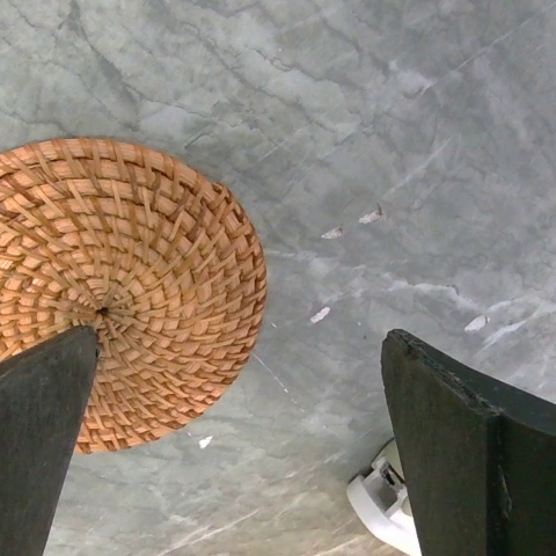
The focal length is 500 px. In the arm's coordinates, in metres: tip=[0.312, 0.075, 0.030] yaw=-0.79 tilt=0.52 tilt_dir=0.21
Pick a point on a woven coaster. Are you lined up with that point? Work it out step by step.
Woven coaster: pixel (82, 232)
Going straight down, the gripper lands at: (226, 315)
Offset right in the image ≈ -0.040 m
Offset up in the image ≈ 0.032 m
Image right, in the arm's axes = (cos(yaw), sin(yaw)) = (cos(-0.79), sin(-0.79)) = (0.704, -0.710)
Image up, in the arm's axes = (-sin(yaw), cos(yaw)) = (0.710, 0.704)
Move = offset right · image right + offset up · image up = -0.040 · (0.704, -0.710) + 0.032 · (0.710, 0.704) = (-0.005, 0.051) m
New position = tip + move = (0.312, 0.075) + (-0.005, 0.051) = (0.307, 0.126) m
Distance to move = √((-0.005)² + 0.051²) = 0.051 m
Lined up (within 0.02 m)? 0.051 ≥ 0.02, so no
